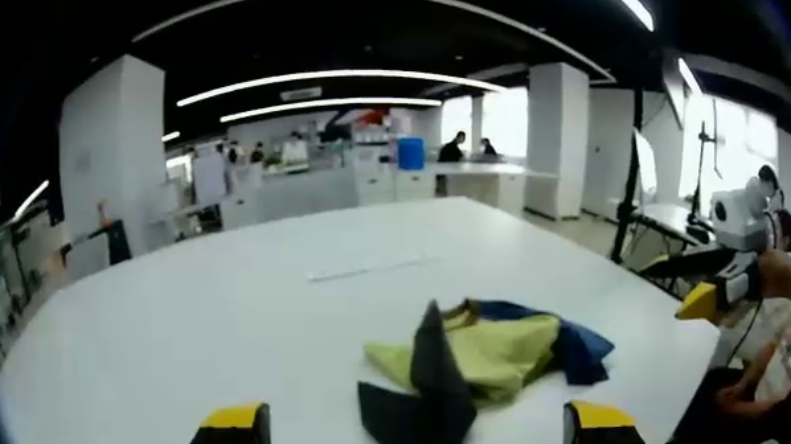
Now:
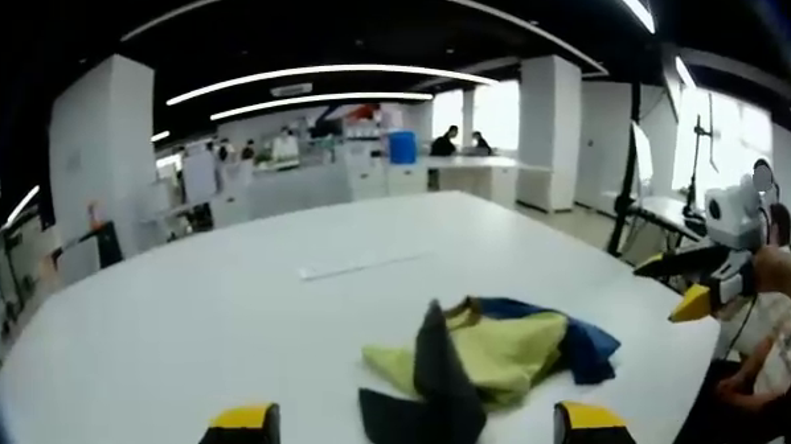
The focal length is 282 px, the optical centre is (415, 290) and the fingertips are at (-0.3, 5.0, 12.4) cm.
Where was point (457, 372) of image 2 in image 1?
[451, 370]
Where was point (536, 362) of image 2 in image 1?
[528, 362]
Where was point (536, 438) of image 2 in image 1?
[527, 434]
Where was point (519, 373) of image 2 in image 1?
[512, 371]
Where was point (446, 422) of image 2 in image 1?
[440, 416]
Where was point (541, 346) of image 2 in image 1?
[534, 347]
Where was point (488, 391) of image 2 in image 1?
[481, 388]
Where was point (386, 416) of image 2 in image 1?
[383, 409]
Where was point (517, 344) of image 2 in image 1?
[511, 344]
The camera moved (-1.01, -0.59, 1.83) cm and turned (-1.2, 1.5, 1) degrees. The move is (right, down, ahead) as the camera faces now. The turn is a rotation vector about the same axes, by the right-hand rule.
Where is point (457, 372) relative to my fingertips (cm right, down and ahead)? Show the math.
Same point in image 1: (451, 370)
Lens distortion: small
Corrected for the turn = (451, 370) rotated by (1.2, -1.5, -1) degrees = (445, 363)
Shift in x = 445 − 457 = -12 px
Pixels from centre = 445 − 415 = 30 px
Depth = (focal length × move right − pixels from centre × move ahead) ÷ shift = (282 × (-1.01) − 30 × 1.83) ÷ (-12) = (-284.82 − 54.9) ÷ (-12) = -339.72 ÷ (-12) = 28.3 cm
Right of the camera ≈ 4.4 cm
Down from the camera ≈ 8.6 cm
Offset = (right, down, depth) − fingertips = (4.4, 8.6, 28.3) − (-0.3, 5.0, 12.4) = (4.7, 3.6, 15.9) cm
Would the fingertips close on that exact spot? no
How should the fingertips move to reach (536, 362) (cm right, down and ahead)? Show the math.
Same point in image 1: (528, 362)
Lens distortion: small
Corrected for the turn = (528, 362) rotated by (1.2, -1.5, -1) degrees = (520, 353)
Shift in x = 520 − 536 = -16 px
Pixels from centre = 520 − 415 = 105 px
Depth = (focal length × move right − pixels from centre × move ahead) ÷ shift = (282 × (-1.01) − 105 × 1.83) ÷ (-16) = (-284.82 − 192.15) ÷ (-16) = -476.97 ÷ (-16) = 29.8 cm
Right of the camera ≈ 14.1 cm
Down from the camera ≈ 8.4 cm
Offset = (right, down, depth) − fingertips = (14.1, 8.4, 29.8) − (-0.3, 5.0, 12.4) = (14.4, 3.4, 17.4) cm
Would the fingertips close on that exact spot? no
